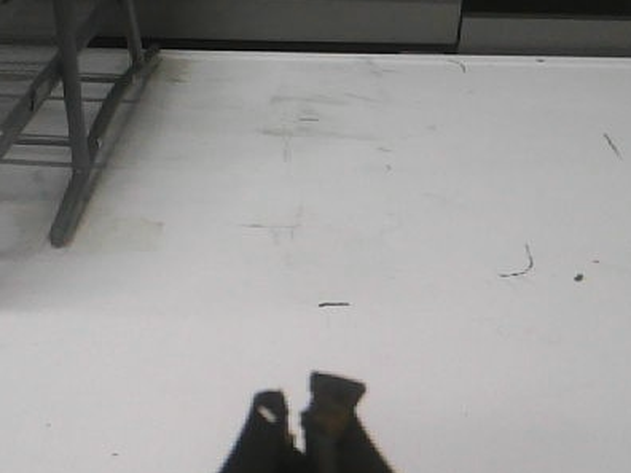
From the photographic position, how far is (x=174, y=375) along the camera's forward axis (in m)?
0.334

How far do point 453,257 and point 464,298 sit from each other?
0.111 ft

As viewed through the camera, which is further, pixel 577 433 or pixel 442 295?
pixel 442 295

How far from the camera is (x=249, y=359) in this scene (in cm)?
34.2

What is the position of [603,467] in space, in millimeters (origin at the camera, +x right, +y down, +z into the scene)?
(108, 87, 298)

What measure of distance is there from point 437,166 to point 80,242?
0.219 m

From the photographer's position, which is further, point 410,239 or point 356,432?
point 410,239

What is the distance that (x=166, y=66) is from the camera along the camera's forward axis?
2.016ft

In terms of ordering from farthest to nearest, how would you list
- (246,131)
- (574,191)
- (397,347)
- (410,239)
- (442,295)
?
(246,131), (574,191), (410,239), (442,295), (397,347)

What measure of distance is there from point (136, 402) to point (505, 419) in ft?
0.493

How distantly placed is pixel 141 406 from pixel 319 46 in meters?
0.396

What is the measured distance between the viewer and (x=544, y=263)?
404 millimetres

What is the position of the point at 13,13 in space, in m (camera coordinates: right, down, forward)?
(-0.145, -0.107, 0.373)

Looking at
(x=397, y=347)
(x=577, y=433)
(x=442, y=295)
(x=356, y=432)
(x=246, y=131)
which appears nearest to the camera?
(x=356, y=432)

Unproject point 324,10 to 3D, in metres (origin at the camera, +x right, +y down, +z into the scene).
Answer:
(0.007, -0.179, 0.618)

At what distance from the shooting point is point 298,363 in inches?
13.40

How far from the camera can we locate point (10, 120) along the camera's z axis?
0.381m

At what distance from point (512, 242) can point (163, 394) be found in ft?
0.664

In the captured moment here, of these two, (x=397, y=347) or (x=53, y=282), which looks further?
(x=53, y=282)

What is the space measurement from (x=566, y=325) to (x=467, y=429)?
8.4 cm

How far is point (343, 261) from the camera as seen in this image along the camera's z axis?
0.403 m

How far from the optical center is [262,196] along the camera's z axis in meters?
0.457

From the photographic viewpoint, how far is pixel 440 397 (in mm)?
325
